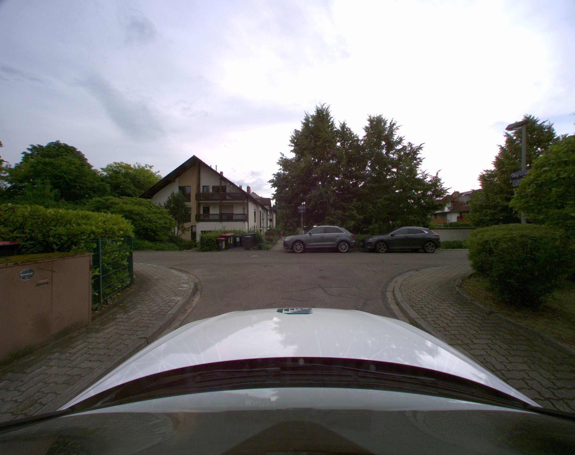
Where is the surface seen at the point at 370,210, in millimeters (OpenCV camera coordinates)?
(5885, -1165, 16013)

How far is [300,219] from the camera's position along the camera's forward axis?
720 inches

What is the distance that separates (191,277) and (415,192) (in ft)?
57.0

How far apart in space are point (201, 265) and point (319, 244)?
254 inches

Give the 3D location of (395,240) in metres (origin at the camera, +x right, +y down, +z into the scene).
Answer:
(5.88, 0.80, 12.13)

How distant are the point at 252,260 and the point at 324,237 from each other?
4.71 m

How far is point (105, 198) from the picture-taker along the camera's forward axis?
676 inches

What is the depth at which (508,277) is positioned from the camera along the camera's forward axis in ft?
11.8

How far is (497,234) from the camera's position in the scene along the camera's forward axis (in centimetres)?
387

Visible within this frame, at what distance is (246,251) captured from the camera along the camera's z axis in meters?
14.2

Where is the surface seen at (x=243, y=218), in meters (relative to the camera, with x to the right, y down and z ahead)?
(-6.35, -1.01, 28.64)

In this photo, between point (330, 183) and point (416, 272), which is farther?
point (330, 183)

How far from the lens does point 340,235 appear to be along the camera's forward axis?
41.0 feet

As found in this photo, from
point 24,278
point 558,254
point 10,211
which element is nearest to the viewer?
point 24,278

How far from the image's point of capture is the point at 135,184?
41009mm

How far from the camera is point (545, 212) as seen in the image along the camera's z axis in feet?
7.75

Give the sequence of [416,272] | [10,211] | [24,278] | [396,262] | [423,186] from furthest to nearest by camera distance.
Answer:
[423,186]
[396,262]
[416,272]
[10,211]
[24,278]

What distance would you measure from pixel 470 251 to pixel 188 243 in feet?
86.8

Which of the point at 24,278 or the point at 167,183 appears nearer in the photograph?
the point at 24,278

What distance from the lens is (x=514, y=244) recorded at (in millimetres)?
3619

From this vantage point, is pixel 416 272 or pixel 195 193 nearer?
pixel 416 272

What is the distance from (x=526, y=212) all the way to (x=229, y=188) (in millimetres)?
30249

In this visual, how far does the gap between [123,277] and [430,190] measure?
1949 centimetres
